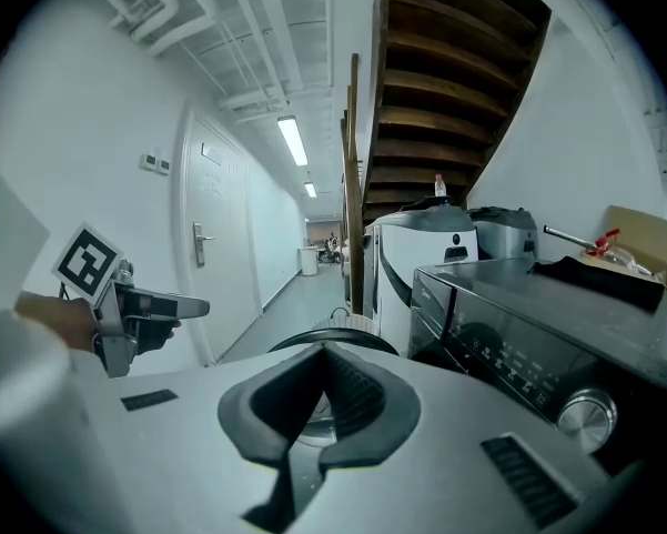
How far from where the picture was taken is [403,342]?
796 millimetres

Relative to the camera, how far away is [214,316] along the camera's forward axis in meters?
1.200

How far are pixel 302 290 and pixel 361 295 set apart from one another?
4.953 feet

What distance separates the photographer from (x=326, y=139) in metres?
2.244

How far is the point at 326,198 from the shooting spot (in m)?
4.430

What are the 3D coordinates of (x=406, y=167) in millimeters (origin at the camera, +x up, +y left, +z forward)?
(944, -707, 1386)

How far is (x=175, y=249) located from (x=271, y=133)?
2.124 metres

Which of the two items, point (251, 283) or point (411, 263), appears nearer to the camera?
point (411, 263)

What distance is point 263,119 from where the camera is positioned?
1.607m

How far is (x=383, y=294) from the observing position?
92.5cm

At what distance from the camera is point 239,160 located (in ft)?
5.169

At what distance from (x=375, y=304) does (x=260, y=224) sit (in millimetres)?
1949

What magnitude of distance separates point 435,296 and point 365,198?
148.4 cm

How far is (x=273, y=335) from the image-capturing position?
5.216ft

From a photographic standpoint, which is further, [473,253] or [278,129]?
[278,129]

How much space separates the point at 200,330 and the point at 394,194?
2.147m

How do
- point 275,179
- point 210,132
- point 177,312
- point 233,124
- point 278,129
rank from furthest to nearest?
point 275,179
point 278,129
point 233,124
point 210,132
point 177,312

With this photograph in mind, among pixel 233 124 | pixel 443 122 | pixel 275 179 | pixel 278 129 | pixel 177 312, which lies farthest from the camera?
pixel 275 179

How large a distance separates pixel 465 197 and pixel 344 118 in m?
1.650

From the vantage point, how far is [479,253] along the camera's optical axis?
95.0cm

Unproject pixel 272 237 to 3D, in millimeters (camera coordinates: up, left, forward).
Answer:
(496, 1015, 2658)

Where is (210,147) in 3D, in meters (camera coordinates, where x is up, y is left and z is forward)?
(1.064, 1.092, 1.074)
